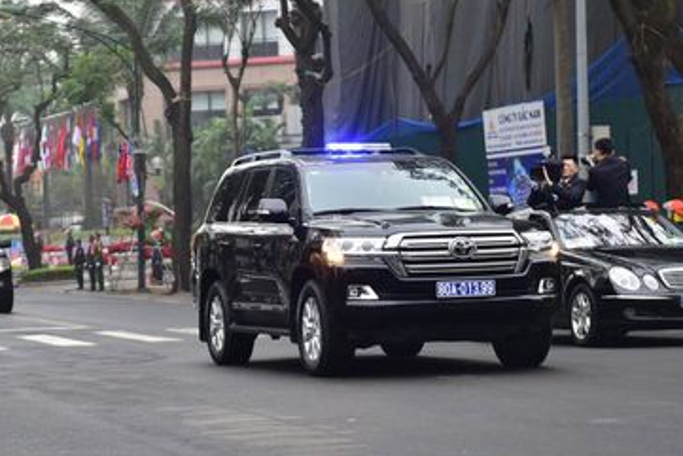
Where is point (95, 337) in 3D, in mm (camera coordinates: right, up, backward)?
(-3242, -1447, -25774)

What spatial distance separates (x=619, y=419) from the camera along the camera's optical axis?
485 inches

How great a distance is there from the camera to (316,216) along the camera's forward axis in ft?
55.8

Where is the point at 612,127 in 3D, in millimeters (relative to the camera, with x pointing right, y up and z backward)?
(5330, 1975, -38542)

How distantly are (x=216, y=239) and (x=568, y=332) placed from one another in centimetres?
425

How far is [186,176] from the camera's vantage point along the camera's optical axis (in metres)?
49.0

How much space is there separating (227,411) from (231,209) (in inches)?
223

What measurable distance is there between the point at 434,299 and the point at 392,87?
3892cm

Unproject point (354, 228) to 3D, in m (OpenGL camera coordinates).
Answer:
(0.11, 0.00, -16.36)

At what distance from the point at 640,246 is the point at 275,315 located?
490cm

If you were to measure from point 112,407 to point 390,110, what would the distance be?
134 feet

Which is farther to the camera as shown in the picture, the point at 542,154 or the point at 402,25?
the point at 402,25

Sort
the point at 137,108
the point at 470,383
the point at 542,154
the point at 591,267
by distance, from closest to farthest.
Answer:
the point at 470,383, the point at 591,267, the point at 542,154, the point at 137,108

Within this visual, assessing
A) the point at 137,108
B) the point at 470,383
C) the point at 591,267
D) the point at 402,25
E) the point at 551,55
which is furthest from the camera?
the point at 137,108

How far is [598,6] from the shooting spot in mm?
40721

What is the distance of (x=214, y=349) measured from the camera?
19055 mm

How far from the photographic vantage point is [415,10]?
174 ft

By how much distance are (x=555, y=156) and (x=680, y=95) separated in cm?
246

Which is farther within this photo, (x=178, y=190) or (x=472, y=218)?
(x=178, y=190)

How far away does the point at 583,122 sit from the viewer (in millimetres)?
31854

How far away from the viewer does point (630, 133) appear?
37.8m

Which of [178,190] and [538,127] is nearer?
[538,127]

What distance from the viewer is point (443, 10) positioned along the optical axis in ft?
165
